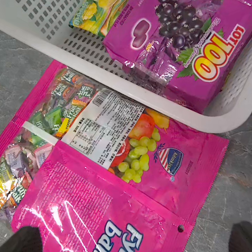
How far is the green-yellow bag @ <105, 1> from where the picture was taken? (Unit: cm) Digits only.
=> 38
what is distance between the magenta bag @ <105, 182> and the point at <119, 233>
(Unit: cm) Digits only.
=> 5
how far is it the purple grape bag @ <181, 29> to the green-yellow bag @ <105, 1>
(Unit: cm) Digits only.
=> 17
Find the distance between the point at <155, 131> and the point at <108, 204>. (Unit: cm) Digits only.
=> 10
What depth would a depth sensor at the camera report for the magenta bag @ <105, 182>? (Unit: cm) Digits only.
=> 27
